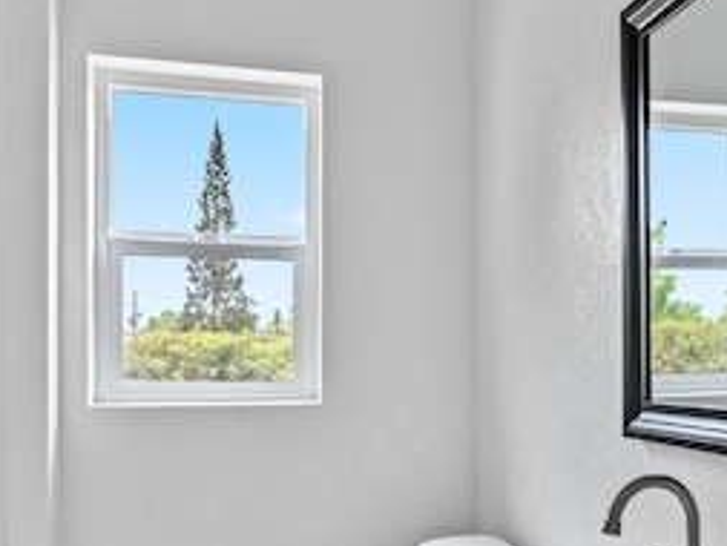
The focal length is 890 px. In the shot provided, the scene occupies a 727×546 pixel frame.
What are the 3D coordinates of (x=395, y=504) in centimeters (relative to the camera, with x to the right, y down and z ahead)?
(9, 62, 234)

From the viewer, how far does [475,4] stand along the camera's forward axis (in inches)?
97.9

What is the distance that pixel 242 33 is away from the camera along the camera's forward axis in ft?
7.82

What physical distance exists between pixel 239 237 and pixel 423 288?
506 mm

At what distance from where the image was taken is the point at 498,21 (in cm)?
228

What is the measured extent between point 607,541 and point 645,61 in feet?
2.80

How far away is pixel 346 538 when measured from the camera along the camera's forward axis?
231 centimetres

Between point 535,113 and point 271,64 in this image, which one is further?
point 271,64

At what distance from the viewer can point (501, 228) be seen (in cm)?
221

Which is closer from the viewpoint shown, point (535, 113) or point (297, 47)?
point (535, 113)

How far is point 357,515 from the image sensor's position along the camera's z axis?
7.62 feet

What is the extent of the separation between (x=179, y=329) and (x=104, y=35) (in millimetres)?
742

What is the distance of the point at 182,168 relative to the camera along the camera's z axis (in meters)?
2.42

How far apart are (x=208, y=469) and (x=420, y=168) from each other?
3.20ft

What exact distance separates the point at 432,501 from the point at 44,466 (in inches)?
38.1

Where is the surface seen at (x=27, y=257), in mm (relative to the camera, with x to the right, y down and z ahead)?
(-766, -28, 2163)

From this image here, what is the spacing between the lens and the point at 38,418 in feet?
6.91

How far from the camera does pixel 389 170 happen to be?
2428 mm

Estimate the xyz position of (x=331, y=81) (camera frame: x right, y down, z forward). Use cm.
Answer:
(-7, -50, 242)

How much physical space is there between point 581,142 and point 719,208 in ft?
1.70
